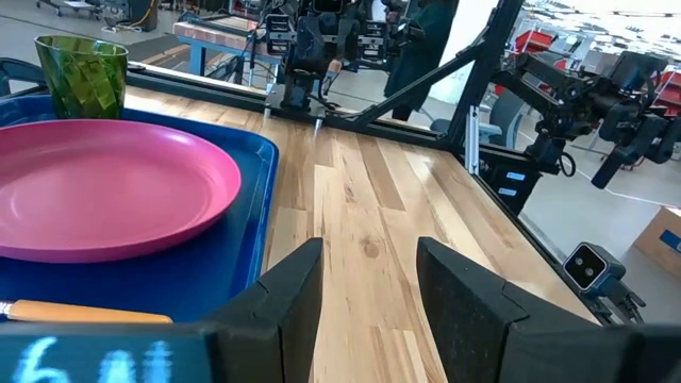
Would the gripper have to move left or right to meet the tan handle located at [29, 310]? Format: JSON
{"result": "left"}

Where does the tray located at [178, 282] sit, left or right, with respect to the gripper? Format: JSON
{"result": "left"}

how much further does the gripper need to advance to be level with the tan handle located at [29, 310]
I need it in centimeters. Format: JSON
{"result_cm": 8.5}

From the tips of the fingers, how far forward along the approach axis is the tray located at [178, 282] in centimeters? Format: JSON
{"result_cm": 14.4}

